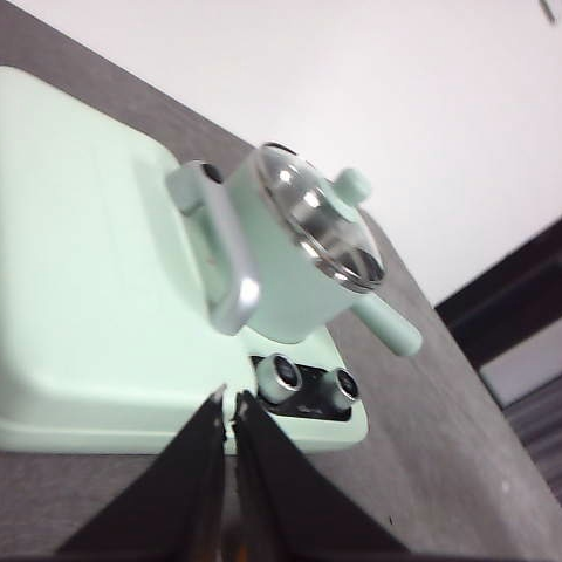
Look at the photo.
If the gripper moves 100 millimeters in the direction it points, is it still short of the lid located at column 316, row 207, or not? Reply YES or NO.
YES
Do we move right or left to line up with the lid located at column 316, row 207?
right
